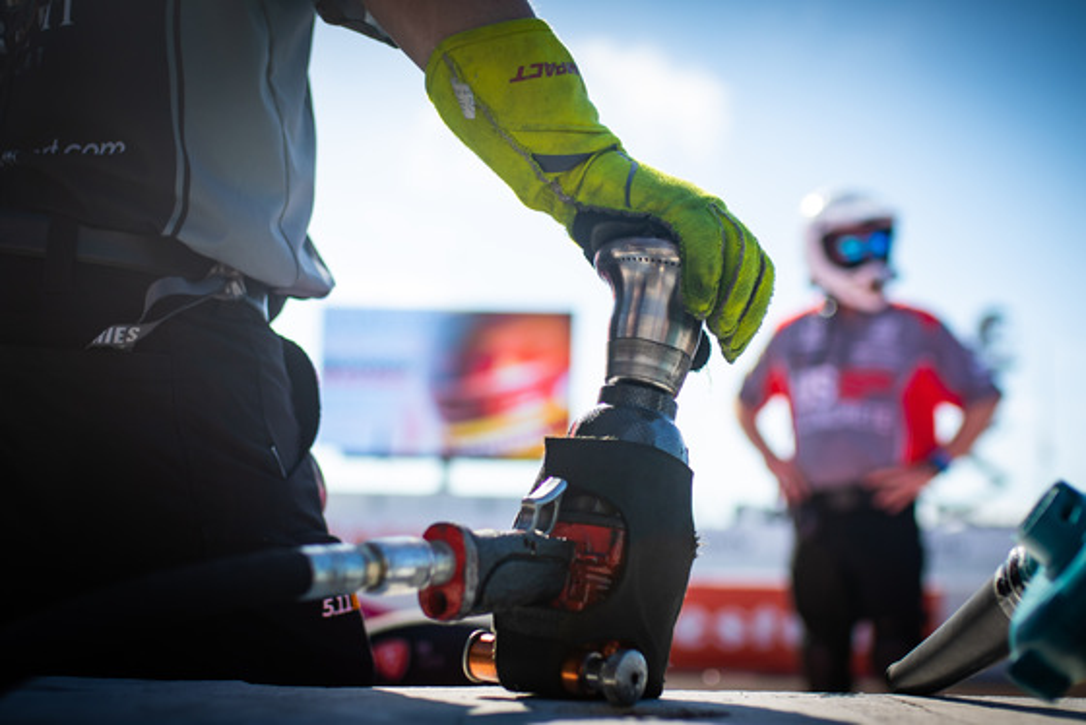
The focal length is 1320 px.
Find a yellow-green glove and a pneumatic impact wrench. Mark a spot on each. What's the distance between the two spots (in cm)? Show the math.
Yellow-green glove: at (594, 167), depth ≈ 82.9 cm
Pneumatic impact wrench: at (613, 506), depth ≈ 77.5 cm
Offset in the image plane ≈ 20.8 cm
Depth offset = 82.9 − 77.5 = 5.4 cm
Distance = √(offset in the image plane² + depth offset²) = √(20.8² + 5.4²) = 21.5 cm
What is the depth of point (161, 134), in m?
0.870
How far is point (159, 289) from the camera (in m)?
0.844
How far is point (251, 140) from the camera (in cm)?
90.5
